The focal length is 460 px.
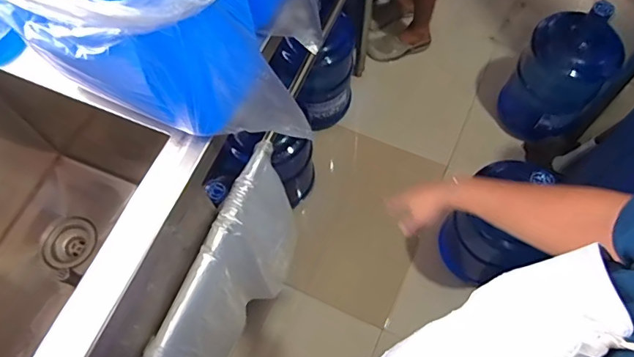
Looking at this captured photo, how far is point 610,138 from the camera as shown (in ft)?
3.89

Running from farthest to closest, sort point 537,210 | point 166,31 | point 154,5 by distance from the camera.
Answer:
point 537,210 → point 166,31 → point 154,5

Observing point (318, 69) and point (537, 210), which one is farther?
point (318, 69)

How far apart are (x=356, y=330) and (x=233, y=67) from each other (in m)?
0.99

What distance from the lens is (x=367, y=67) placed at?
1708 millimetres

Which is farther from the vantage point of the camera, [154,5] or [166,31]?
[166,31]

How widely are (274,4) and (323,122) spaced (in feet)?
2.95

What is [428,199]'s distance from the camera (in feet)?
2.11

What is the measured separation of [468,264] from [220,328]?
722 mm

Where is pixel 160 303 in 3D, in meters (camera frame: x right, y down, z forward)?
(-0.286, 0.228, 0.831)

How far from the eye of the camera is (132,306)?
0.76m

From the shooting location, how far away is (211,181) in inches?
41.92

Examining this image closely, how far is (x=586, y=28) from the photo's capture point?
52.58 inches

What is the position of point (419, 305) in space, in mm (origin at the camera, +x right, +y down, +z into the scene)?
(315, 389, 1405)

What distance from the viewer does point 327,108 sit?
152.7 cm

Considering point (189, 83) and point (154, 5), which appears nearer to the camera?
point (154, 5)

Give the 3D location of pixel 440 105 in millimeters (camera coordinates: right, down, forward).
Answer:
(469, -274, 1776)

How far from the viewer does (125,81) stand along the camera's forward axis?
0.54m

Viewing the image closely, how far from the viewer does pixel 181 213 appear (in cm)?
84.2

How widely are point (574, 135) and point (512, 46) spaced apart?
0.47m

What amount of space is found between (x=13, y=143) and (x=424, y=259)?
112.8 centimetres

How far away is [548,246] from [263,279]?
72.6 centimetres

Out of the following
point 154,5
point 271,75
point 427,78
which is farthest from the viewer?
point 427,78
